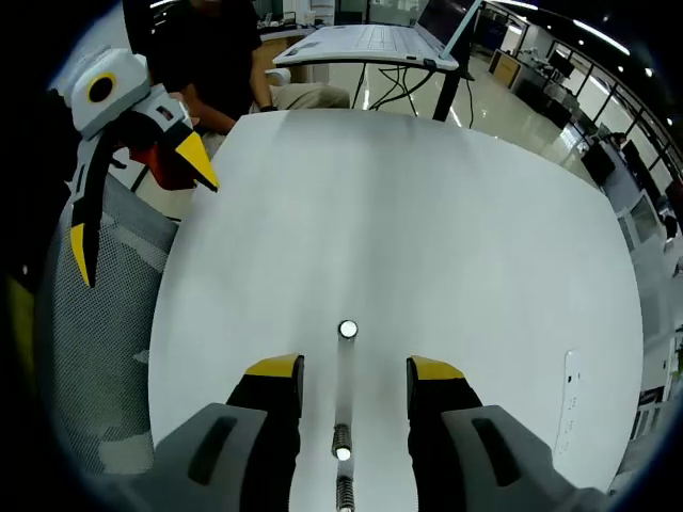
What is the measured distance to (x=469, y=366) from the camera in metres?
0.196

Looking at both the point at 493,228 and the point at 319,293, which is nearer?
the point at 319,293

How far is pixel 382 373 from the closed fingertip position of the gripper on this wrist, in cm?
8.8

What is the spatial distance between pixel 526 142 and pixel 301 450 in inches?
122.84

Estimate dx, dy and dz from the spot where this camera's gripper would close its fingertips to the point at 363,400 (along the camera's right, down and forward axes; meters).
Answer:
(0.008, 0.071, 0.058)

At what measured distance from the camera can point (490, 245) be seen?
25.6cm

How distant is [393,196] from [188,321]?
29.4cm

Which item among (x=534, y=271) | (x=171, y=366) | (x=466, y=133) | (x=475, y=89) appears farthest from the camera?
(x=475, y=89)

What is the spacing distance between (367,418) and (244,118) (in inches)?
20.82

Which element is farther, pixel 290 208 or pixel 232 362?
pixel 290 208

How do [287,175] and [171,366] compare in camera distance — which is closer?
[171,366]

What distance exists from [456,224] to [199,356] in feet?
1.133

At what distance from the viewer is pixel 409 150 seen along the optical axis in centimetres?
31.8

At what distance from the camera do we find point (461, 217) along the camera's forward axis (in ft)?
0.888

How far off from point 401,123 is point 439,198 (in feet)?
0.605

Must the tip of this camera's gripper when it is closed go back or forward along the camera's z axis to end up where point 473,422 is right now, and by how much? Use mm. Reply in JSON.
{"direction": "back", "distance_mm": 77}

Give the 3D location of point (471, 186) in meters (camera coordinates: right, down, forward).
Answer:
(0.184, -0.113, 0.296)

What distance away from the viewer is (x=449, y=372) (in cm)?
8.1

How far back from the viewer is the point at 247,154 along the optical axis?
30.9 cm

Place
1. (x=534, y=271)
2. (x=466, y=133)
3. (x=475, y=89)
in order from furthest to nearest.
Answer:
1. (x=475, y=89)
2. (x=466, y=133)
3. (x=534, y=271)

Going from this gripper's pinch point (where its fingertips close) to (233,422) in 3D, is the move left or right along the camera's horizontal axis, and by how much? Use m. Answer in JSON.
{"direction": "left", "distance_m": 0.041}

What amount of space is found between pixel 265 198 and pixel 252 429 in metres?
0.270

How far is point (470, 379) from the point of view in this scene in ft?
0.626

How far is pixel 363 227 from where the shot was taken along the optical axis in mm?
257

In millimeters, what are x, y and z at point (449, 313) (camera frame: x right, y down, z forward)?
(106, 57, 220)

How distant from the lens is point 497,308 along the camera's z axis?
0.729 feet

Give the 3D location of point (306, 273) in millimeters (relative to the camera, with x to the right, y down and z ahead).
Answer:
(-46, 14, 233)
